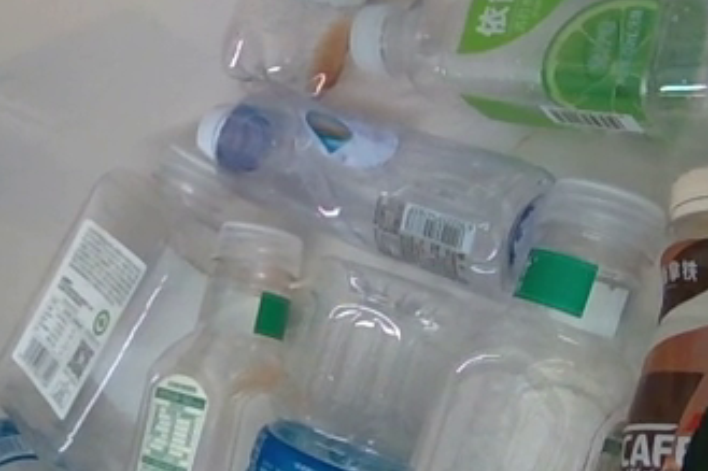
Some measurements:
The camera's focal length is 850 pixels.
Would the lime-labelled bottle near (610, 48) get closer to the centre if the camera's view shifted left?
no
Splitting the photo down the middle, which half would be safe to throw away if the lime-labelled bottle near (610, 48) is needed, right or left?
left
